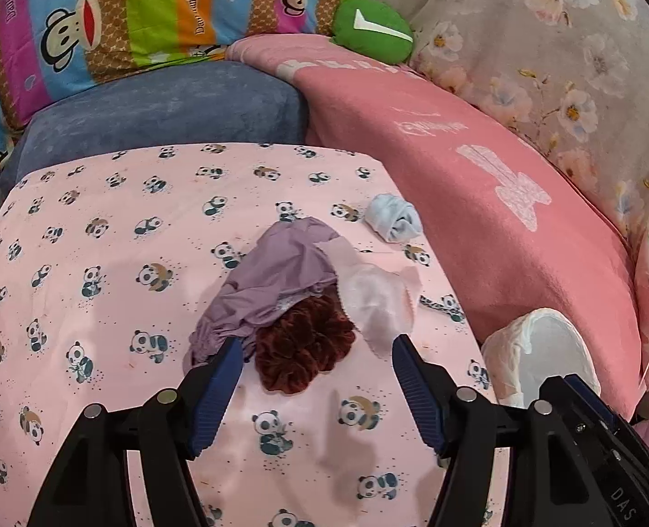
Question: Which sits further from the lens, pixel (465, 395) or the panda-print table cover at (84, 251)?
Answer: The panda-print table cover at (84, 251).

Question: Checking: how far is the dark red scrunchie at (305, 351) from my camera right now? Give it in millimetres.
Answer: Around 200 millimetres.

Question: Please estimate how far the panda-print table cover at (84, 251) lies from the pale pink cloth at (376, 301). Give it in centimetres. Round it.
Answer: Around 31 centimetres.

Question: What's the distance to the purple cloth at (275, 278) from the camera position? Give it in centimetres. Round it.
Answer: Around 20 centimetres.

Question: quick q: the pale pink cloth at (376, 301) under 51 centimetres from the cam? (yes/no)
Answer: Yes.

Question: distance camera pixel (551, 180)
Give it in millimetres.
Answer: Around 596 millimetres.

